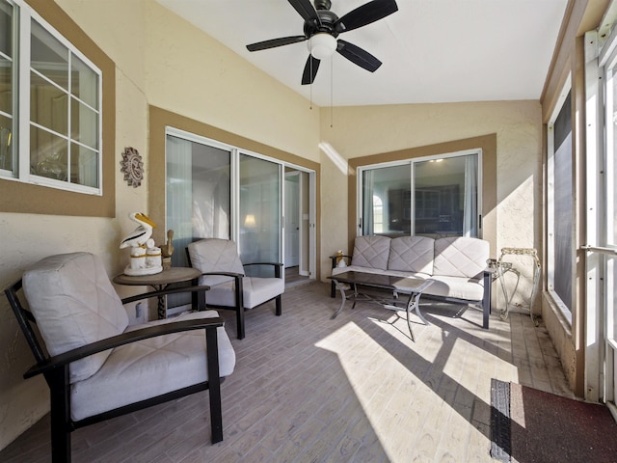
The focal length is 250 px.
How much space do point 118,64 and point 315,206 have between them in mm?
3557

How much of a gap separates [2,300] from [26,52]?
1.35m

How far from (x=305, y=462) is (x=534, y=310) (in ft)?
11.4

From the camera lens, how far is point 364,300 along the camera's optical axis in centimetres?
373

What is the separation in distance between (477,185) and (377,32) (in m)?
2.48

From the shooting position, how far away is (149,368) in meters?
1.24

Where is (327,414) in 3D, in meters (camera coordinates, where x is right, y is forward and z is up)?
(0.11, 1.55, -1.11)

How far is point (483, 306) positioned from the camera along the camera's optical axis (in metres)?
2.83

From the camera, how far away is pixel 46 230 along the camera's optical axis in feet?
5.07

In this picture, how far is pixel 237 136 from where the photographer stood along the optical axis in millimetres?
3586

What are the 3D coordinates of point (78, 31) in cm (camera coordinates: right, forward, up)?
(-162, 179, 141)

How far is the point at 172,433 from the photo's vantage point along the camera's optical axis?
4.65ft

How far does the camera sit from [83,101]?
1.90m

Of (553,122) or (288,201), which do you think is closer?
(553,122)

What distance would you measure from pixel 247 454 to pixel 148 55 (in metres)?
3.53

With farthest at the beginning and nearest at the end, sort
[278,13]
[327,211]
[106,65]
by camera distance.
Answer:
[327,211] > [278,13] > [106,65]

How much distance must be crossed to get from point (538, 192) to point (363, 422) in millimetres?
3480

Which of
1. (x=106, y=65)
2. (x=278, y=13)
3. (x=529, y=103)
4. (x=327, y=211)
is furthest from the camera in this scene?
(x=327, y=211)

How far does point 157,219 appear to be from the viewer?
2740 millimetres

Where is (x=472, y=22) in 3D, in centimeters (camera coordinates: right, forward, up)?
(140, 217, 178)

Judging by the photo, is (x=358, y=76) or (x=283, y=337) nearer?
(x=283, y=337)

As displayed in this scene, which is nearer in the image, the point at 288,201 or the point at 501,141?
the point at 501,141

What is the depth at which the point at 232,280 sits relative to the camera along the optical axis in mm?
3047
